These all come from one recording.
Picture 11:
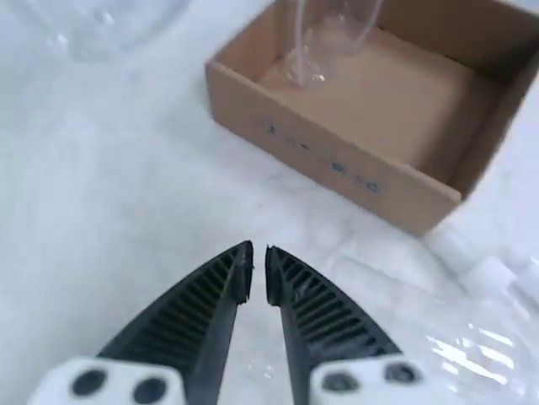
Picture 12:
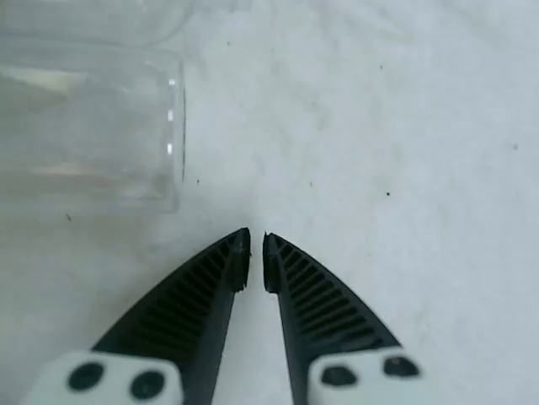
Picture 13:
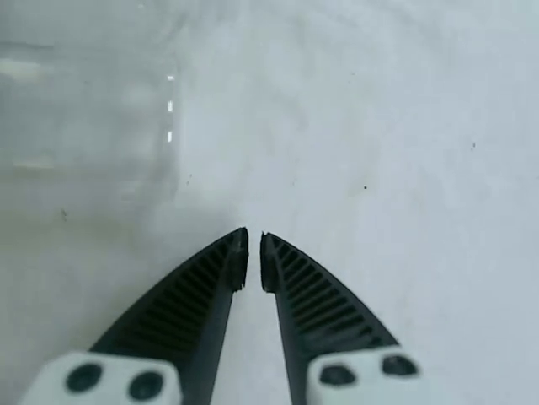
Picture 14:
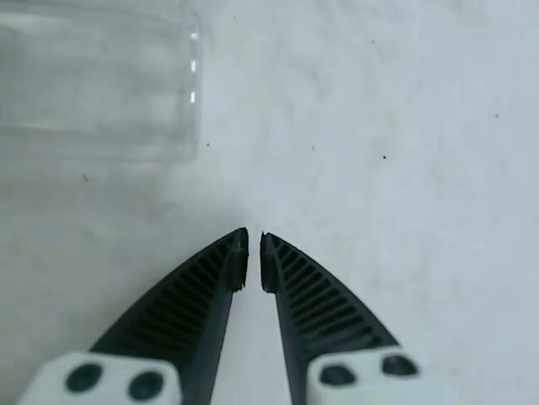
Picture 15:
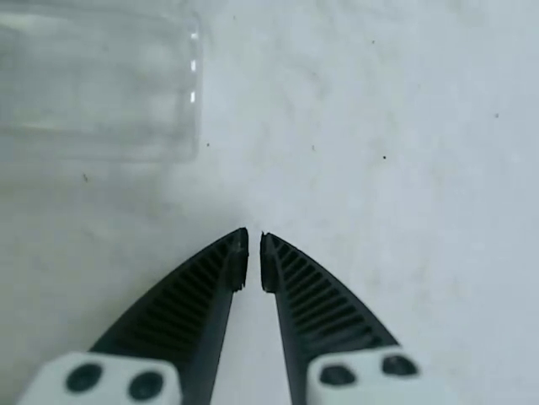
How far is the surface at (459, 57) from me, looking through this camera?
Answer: ~16.0 cm
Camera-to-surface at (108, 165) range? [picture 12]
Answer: ~12.1 cm
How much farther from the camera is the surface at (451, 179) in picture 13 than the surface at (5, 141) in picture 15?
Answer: 7.0 cm
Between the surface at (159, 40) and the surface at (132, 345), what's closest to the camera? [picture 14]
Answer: The surface at (132, 345)
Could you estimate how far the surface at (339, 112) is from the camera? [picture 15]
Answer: ~15.0 cm
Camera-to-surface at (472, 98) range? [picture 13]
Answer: ~20.0 cm
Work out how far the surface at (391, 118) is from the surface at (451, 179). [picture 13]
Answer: ~4.5 cm
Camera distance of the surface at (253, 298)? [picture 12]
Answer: ~13.2 cm
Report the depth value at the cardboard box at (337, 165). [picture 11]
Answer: ~21.4 cm
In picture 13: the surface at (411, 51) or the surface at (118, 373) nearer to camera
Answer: The surface at (118, 373)
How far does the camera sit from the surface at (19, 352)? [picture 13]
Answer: ~14.1 cm
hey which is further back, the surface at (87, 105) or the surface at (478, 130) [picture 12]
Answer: The surface at (478, 130)
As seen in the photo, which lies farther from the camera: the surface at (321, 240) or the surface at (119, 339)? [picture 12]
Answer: The surface at (321, 240)
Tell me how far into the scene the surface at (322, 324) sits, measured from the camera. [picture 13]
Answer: ~9.1 cm
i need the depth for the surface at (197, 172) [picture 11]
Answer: ~24.9 cm
